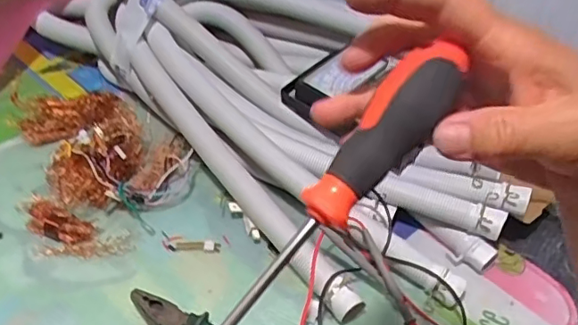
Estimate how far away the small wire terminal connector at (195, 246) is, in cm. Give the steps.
Endpoints: (164, 244), (221, 247)
Actual size ≈ 6.4 cm
Apparent size = √((221 − 164)² + (247 − 244)²) = 57 px
Focal length ≈ 560 px
Distance = focal length × actual size ÷ apparent size = 560 × 6.4 ÷ 57 = 62.9 cm
